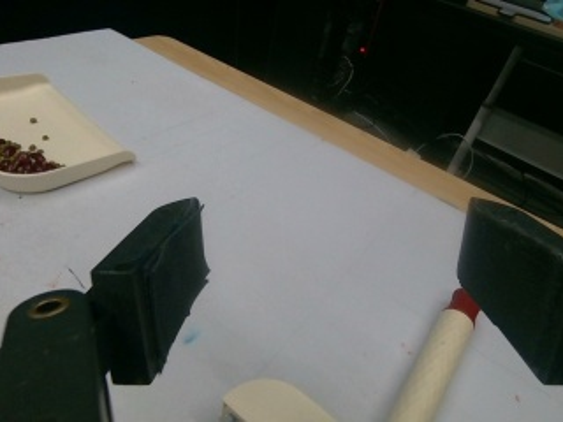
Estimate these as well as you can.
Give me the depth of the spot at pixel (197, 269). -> about 94 millimetres
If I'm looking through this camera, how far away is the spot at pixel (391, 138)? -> about 1822 millimetres
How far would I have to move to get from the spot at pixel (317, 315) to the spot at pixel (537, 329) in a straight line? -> about 197 millimetres
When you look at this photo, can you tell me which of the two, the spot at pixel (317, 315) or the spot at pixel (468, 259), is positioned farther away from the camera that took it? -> the spot at pixel (317, 315)
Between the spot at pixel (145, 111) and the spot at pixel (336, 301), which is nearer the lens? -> the spot at pixel (336, 301)
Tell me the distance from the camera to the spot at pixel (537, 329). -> about 71 millimetres
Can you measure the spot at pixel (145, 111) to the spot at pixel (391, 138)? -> about 1573 millimetres
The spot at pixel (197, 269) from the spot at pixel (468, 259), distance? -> about 67 millimetres
